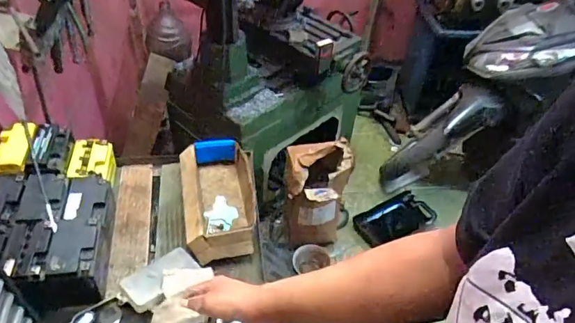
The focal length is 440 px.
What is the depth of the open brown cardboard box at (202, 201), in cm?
90.1
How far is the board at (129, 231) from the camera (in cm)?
87.3
